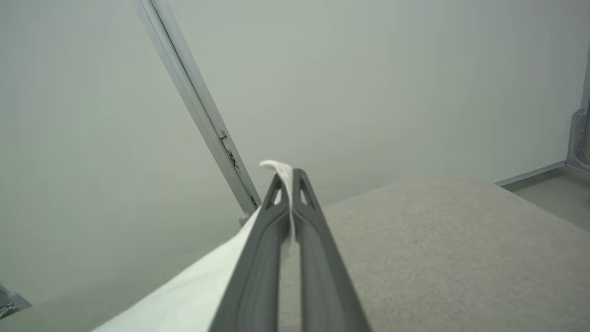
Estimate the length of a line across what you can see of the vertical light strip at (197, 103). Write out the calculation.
Physical span ≈ 7.1 cm
Endpoints: (187, 109), (211, 97)
Apparent span = √((211 - 187)² + (109 - 97)²) = 27 px
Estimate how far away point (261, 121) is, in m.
0.603
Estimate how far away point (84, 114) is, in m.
0.570
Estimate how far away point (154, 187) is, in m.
0.645
